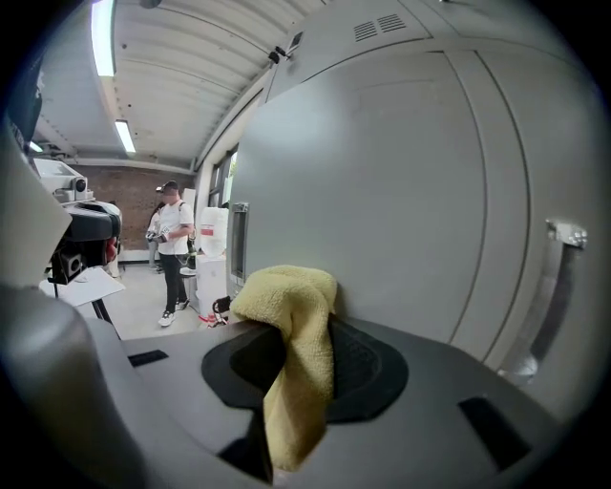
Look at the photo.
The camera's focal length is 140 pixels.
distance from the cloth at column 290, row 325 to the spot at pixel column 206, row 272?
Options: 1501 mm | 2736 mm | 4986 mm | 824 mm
1501 mm
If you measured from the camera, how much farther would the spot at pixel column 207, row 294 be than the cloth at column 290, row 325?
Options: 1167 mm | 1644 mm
1167 mm
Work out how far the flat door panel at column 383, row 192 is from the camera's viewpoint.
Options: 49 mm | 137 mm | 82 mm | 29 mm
82 mm
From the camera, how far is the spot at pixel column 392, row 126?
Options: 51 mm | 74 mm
74 mm
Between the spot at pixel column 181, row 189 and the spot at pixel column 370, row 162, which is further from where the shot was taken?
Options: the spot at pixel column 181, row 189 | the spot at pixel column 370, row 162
the spot at pixel column 181, row 189
